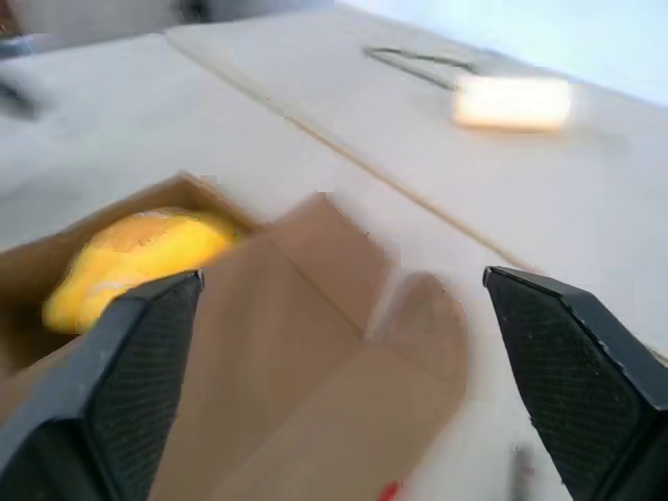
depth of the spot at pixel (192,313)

about 3.8 in

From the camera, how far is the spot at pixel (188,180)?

about 10.2 in

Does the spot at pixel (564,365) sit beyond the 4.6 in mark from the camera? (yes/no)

no

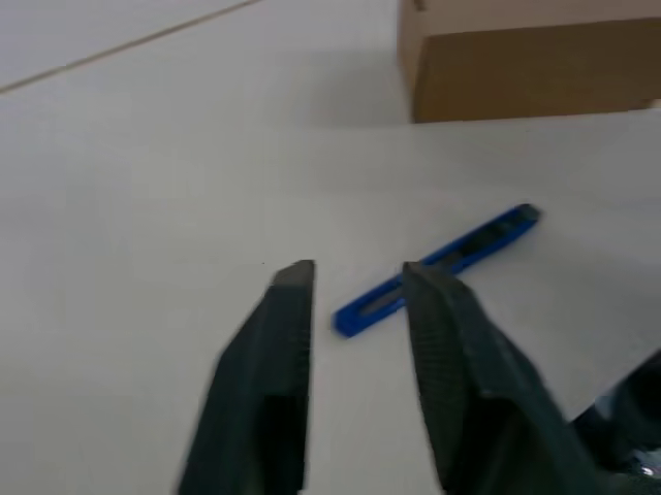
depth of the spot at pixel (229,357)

about 2.6 in

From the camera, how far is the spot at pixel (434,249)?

about 9.1 in

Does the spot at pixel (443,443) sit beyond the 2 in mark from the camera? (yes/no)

yes

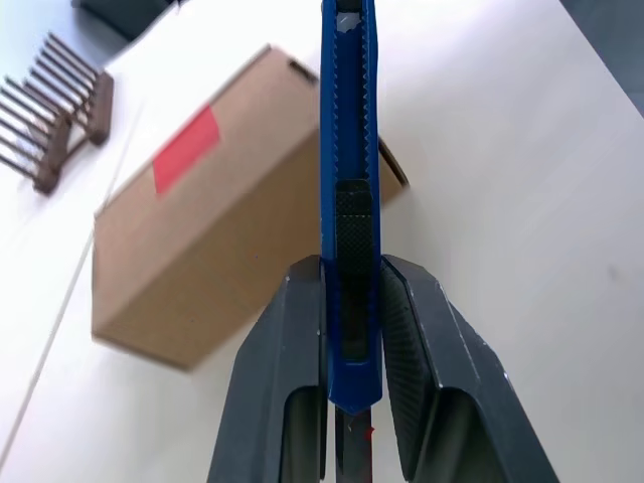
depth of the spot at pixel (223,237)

about 6.9 in

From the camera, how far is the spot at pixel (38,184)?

about 21.3 in

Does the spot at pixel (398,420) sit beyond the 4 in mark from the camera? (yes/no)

no

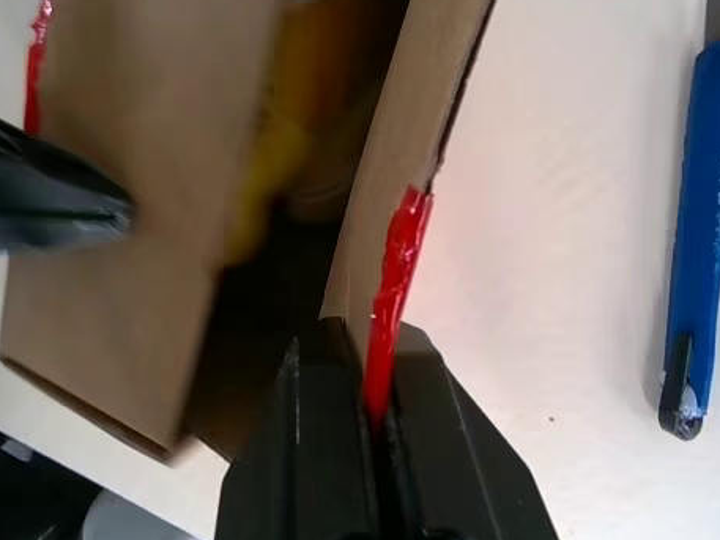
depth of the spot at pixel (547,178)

about 7.8 in

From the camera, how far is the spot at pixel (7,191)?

about 4.7 in

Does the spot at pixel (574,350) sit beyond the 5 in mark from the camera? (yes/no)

yes

